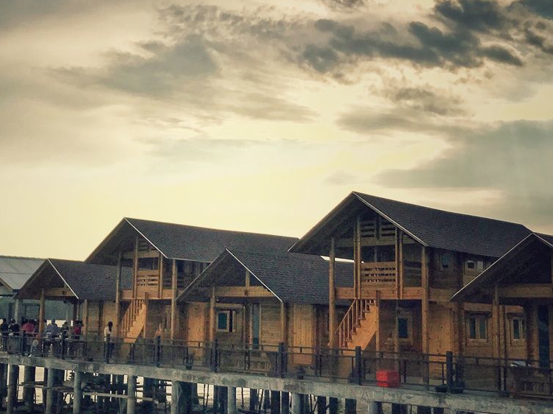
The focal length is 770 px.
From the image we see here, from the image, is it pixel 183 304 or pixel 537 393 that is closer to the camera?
pixel 537 393

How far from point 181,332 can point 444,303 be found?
606 inches

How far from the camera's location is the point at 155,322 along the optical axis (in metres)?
40.3

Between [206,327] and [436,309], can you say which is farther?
[206,327]

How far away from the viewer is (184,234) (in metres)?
41.3

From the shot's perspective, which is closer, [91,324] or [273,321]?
[273,321]

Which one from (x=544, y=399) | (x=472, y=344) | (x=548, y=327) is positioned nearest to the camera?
(x=544, y=399)

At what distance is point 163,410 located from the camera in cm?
4627

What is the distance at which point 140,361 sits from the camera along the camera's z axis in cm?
3542

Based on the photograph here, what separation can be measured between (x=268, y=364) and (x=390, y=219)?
736 cm

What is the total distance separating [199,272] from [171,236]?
2.45 m

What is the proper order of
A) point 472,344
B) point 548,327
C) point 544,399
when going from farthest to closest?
point 472,344 → point 548,327 → point 544,399

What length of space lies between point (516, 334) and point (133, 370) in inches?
663

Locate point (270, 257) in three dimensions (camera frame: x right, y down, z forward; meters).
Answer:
(-0.27, 2.29, 34.90)

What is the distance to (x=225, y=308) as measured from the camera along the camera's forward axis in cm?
3744

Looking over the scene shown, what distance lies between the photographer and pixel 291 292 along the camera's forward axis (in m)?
32.5

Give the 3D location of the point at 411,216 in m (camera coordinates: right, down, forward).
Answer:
(5.24, 0.39, 30.49)

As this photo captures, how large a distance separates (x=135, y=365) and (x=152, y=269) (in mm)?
7683

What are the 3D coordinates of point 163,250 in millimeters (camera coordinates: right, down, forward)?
(-5652, 2168, 38008)

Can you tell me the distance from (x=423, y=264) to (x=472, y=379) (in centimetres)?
430

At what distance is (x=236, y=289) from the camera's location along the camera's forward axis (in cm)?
3352

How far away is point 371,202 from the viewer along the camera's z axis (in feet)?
98.0

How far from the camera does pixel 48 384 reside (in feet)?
123
